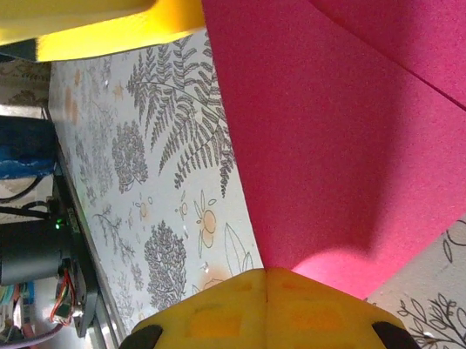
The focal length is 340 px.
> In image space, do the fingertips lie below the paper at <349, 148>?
Yes.
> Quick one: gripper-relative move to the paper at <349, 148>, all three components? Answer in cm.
The paper at <349, 148> is 2.2 cm right, 3.6 cm up and 1.3 cm forward.
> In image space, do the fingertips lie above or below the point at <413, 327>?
The fingertips appear above the point at <413, 327> in the shot.
